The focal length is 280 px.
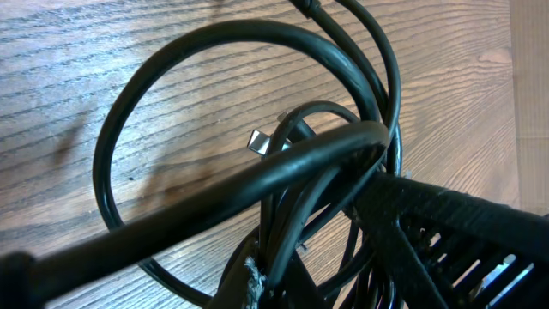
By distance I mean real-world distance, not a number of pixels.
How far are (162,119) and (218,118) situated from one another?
34 millimetres

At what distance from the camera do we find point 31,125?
0.388ft

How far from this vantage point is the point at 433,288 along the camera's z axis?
7.6cm

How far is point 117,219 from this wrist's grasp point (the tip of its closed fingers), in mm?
86

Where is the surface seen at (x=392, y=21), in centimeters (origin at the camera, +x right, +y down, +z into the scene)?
(12.9, -14.7, 30.5)

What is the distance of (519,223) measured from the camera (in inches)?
2.76

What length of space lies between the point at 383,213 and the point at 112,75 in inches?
5.41

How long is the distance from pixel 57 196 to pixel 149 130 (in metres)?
0.051

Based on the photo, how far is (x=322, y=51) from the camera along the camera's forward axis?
0.084 metres

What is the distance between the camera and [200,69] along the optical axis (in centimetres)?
16.6

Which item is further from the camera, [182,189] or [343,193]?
[182,189]

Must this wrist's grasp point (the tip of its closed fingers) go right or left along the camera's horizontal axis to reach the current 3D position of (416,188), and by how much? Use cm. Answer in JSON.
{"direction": "right", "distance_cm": 4.5}

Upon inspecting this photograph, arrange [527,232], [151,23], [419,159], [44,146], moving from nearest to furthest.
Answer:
[527,232] < [44,146] < [151,23] < [419,159]

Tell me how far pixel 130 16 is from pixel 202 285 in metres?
0.156

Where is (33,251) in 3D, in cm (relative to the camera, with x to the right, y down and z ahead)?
(-10.5, 4.2, 12.0)

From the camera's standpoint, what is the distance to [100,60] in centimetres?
13.3

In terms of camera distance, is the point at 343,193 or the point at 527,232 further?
the point at 343,193

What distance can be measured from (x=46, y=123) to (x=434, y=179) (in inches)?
16.45

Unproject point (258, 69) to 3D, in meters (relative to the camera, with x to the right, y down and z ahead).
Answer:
(-0.012, -0.059, 0.193)

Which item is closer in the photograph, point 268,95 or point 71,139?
point 71,139

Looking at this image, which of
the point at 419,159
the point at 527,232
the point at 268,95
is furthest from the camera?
the point at 419,159

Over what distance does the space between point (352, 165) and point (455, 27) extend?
0.462 meters

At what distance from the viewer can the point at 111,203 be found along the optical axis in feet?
0.439

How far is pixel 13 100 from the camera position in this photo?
4.51 inches

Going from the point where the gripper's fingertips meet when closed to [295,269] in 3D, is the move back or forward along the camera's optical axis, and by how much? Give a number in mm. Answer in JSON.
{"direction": "back", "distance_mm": 24}

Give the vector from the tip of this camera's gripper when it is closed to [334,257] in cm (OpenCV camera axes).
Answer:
(5.4, 5.8, 15.5)

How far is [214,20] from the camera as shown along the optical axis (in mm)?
171
